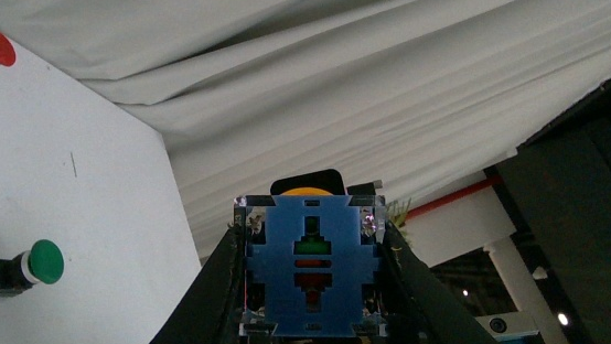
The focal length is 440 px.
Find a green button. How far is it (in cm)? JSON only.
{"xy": [45, 255], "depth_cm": 36.7}
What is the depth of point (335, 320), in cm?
8.8
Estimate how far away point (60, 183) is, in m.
0.546
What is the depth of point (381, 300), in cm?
8.9
